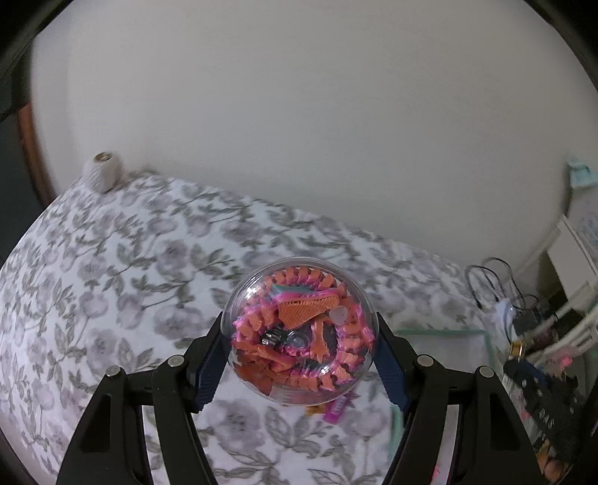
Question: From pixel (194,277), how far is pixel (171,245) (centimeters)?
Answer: 8.5 centimeters

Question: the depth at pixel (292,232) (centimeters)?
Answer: 42.6 centimeters

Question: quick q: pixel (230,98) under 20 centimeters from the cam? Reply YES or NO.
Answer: NO

